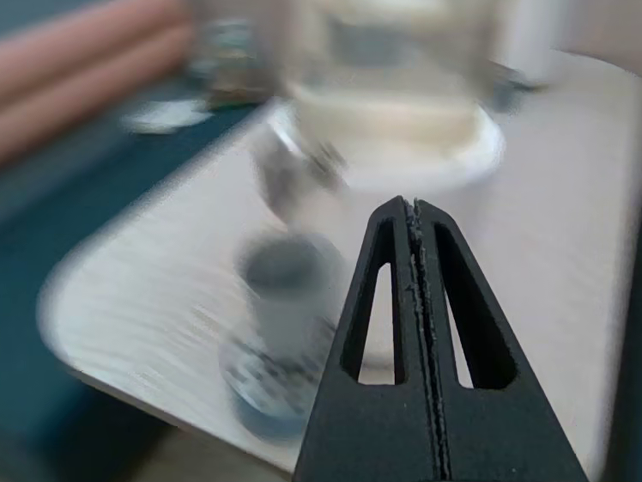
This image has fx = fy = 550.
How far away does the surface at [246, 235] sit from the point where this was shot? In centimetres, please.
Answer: 77.4 centimeters
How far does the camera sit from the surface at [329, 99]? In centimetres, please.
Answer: 44.9 centimeters
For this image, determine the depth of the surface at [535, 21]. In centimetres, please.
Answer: 105.5 centimeters
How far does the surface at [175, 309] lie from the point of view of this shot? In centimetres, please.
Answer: 67.0 centimeters
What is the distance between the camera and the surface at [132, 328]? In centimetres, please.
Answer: 64.9 centimeters
